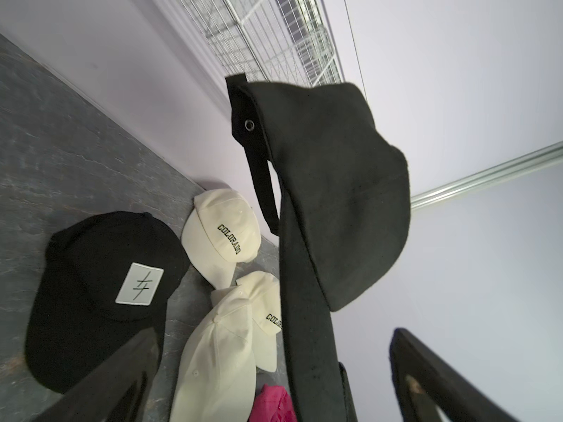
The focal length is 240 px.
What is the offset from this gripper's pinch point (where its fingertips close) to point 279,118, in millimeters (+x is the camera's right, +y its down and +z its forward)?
(4, -106, 59)

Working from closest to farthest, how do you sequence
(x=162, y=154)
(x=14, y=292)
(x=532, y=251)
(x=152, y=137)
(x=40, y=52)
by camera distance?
(x=14, y=292)
(x=40, y=52)
(x=152, y=137)
(x=162, y=154)
(x=532, y=251)

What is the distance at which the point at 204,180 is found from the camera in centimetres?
61.9

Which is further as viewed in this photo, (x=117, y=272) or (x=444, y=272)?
(x=444, y=272)

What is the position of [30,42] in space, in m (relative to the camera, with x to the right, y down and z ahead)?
(-0.372, -0.235, 0.327)

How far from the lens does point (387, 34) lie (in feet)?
1.378

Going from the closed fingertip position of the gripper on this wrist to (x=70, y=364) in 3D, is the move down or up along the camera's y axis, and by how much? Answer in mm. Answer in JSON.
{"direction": "down", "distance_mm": 103}

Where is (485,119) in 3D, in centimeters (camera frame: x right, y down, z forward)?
(48.6, -20.5, 59.4)

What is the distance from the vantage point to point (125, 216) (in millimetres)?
325

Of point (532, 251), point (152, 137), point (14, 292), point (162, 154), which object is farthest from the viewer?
point (532, 251)

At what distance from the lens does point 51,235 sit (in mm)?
277

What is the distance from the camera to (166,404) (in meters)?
0.341

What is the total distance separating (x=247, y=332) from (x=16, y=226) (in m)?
0.350

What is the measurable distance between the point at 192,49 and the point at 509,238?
0.835 metres

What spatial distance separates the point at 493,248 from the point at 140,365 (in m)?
0.824

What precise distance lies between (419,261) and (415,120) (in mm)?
378

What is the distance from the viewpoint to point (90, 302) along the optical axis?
0.269m

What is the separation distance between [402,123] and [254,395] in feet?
2.118

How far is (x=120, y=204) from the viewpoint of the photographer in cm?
37.7

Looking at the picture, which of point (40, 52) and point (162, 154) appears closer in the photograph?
point (40, 52)

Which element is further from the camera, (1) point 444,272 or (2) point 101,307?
(1) point 444,272

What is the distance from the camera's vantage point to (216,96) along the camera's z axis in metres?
0.466

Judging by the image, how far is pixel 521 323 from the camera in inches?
23.95

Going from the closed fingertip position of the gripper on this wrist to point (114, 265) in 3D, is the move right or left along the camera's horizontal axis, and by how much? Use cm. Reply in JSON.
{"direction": "left", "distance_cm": 20.0}

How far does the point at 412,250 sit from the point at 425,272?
0.066 m

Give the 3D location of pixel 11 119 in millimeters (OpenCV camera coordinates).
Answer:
(-340, -108, 277)

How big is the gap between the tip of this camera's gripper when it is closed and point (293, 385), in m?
0.038
